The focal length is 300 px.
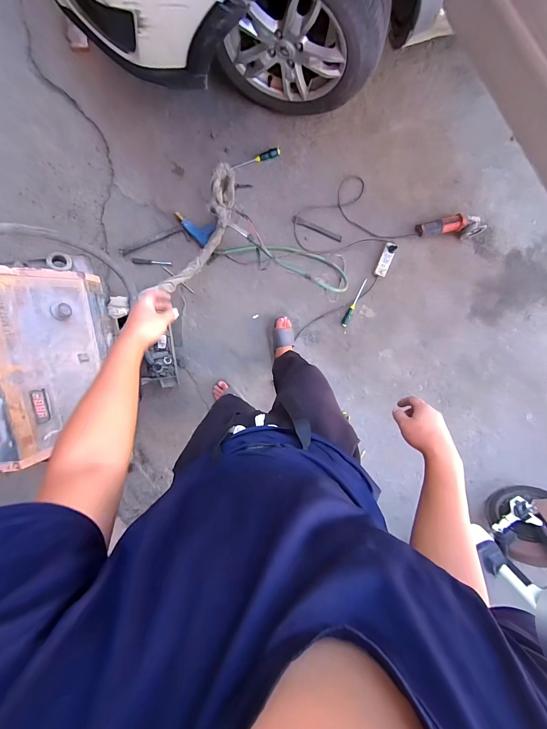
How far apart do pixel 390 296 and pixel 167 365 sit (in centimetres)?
107.6

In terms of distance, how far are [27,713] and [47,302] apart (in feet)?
2.185

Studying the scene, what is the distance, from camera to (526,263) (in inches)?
59.65

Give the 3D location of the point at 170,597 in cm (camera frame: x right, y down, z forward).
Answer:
(-6.7, 15.2, 19.8)

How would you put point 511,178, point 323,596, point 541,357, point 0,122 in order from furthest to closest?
point 541,357 > point 511,178 > point 0,122 > point 323,596

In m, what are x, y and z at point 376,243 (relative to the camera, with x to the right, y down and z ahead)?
(0.470, -0.554, 1.386)

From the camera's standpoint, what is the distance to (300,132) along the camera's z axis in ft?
4.281

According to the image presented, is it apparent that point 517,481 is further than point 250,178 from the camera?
Yes

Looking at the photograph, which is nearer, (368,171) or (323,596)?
(323,596)

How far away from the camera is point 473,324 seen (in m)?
1.518

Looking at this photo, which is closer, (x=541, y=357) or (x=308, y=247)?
(x=308, y=247)

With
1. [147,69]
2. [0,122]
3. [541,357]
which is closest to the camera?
[147,69]

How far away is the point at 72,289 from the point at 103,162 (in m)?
0.969

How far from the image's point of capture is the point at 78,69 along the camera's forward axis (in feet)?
4.044

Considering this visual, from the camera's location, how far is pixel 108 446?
0.397 m

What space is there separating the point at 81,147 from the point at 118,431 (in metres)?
1.433

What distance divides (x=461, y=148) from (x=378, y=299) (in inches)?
32.53

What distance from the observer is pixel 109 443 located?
15.78 inches

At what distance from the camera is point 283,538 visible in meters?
0.251

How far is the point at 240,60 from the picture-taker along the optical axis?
42.49 inches

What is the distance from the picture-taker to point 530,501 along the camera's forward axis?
4.731ft

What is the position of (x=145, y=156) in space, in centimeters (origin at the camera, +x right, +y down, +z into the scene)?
(-54.5, -88.4, 128.6)

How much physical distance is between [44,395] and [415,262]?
4.890 ft
